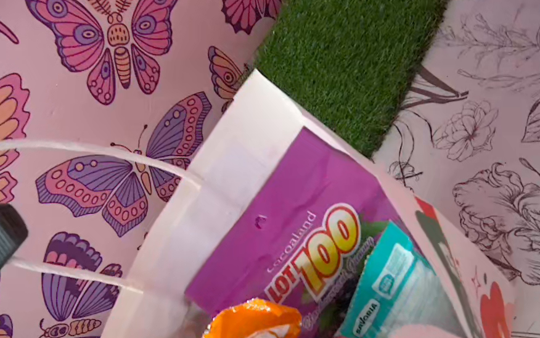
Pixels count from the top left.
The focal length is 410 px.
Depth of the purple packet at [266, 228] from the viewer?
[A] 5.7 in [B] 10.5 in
B
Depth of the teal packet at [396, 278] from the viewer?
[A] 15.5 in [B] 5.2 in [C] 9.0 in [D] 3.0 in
C
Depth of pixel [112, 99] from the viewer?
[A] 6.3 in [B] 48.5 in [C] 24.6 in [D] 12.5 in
C
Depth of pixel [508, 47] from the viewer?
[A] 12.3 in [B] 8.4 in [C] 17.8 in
C
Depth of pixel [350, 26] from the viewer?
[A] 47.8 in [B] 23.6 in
B
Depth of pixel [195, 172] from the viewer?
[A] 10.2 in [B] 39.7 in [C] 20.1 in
A
